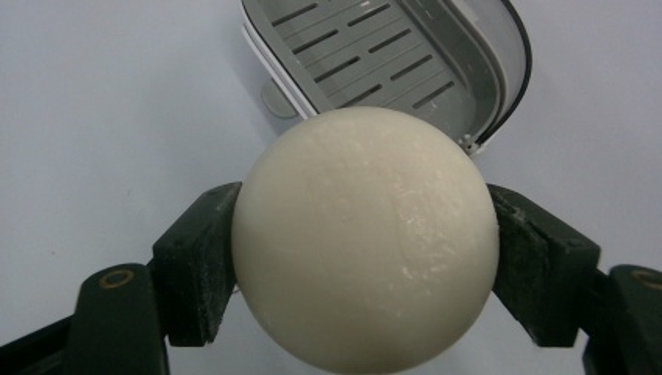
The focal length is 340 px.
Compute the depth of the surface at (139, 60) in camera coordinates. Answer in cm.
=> Roughly 20.0 cm.
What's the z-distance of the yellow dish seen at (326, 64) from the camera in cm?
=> No yellow dish in view.
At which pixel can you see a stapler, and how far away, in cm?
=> Stapler not visible.
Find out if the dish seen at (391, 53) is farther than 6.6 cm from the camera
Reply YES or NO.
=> YES.
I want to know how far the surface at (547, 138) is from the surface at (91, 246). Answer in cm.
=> Roughly 25.1 cm.
